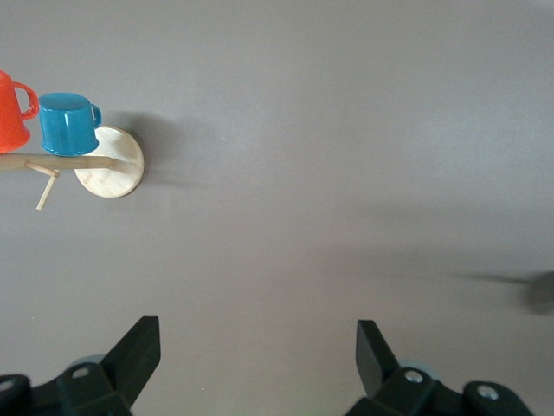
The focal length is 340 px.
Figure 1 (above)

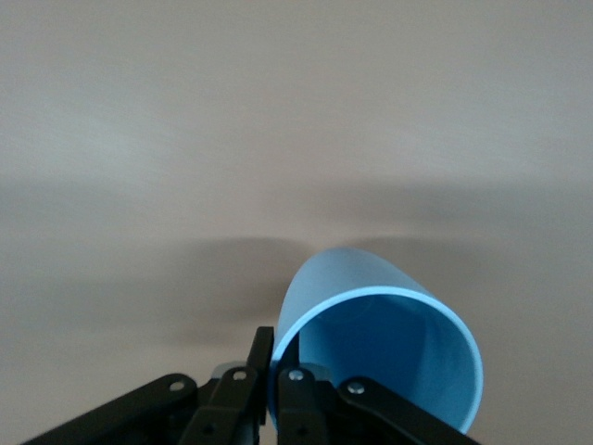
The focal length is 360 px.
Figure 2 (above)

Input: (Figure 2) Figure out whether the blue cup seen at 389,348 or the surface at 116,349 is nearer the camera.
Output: blue cup seen at 389,348
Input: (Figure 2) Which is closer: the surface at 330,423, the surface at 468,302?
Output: surface at 330,423
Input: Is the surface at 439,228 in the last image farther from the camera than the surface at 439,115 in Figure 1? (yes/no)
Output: no
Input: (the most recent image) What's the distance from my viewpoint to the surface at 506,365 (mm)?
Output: 296
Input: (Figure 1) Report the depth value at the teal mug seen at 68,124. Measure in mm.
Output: 458
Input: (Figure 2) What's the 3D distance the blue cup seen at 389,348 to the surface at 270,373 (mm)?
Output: 102
